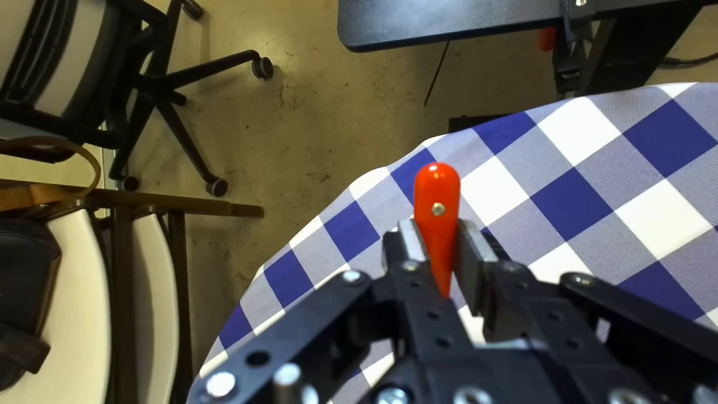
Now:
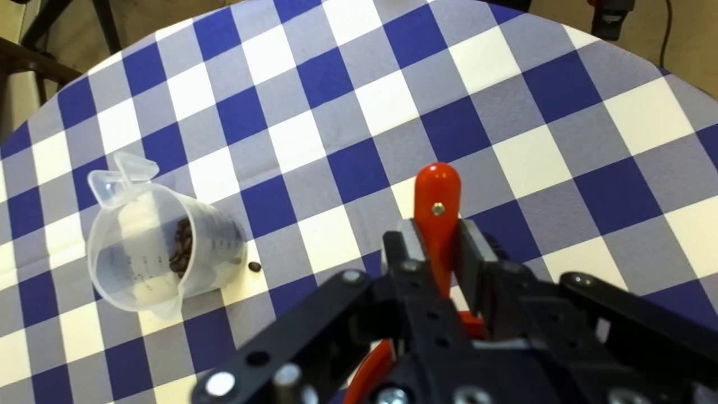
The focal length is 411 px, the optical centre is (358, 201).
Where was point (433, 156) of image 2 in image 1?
out of view
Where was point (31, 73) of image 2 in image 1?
[153, 215]
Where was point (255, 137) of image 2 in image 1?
hidden
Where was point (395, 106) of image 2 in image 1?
[669, 218]
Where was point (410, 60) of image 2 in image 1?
[668, 163]
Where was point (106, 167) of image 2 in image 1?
hidden
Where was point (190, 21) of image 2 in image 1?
[385, 171]
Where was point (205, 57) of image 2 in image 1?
hidden
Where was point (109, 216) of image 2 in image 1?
out of view
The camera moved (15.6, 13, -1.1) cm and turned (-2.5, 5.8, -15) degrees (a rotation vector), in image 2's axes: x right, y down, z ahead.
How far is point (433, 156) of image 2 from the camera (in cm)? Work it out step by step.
Same point in image 1: out of view, so can't triangulate
Depth by eye ≈ 32.0 cm
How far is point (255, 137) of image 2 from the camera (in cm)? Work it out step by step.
Same point in image 1: hidden, so can't triangulate
Depth by eye ≈ 35.9 cm
